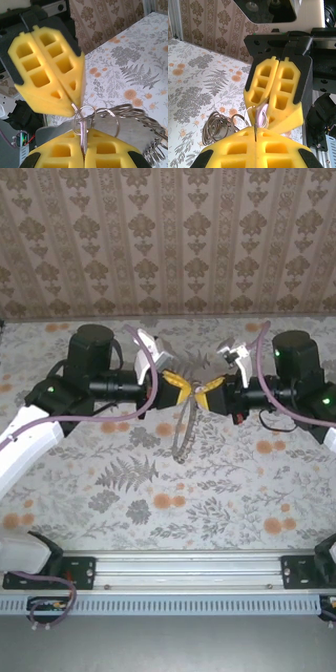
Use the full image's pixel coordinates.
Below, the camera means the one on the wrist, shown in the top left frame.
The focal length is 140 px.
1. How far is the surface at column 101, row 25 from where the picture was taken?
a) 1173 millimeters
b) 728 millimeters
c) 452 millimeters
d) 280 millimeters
b
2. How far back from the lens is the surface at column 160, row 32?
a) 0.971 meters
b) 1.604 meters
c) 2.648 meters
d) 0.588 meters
d
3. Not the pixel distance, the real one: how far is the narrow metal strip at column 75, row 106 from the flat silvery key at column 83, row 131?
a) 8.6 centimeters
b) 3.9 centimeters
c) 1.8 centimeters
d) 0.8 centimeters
c
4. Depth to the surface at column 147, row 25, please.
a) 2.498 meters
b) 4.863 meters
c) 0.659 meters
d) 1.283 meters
c
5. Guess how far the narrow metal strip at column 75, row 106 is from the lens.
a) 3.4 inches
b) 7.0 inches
a
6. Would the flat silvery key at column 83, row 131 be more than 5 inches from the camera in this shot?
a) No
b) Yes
a
